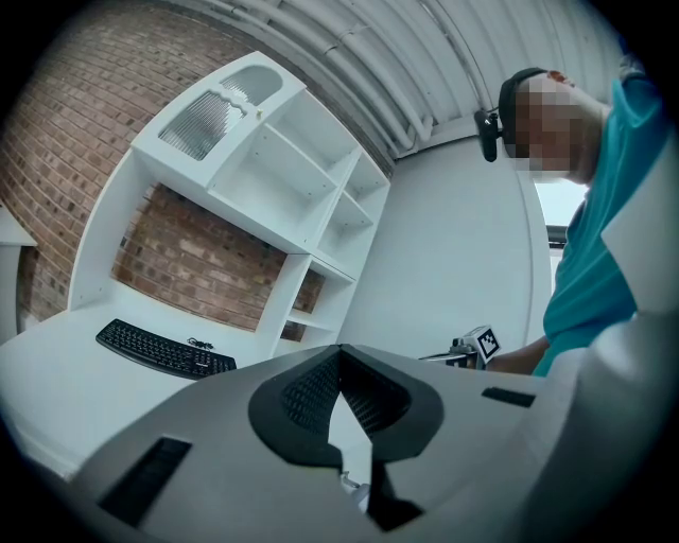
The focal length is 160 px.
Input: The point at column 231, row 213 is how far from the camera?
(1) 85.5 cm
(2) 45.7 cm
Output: 2
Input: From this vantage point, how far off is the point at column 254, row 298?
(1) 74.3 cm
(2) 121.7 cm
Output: 1
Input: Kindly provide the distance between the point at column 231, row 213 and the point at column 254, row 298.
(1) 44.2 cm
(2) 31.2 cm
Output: 1
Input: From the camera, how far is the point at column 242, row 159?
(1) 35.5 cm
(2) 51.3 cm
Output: 2
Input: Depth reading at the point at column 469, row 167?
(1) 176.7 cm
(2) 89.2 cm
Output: 2
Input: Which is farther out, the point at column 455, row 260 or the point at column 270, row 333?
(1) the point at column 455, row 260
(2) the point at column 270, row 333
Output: 1
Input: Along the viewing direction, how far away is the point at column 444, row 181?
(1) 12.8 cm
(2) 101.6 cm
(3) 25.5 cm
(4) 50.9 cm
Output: 2
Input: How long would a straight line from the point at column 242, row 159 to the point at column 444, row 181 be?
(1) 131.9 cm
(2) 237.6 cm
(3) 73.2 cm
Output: 1
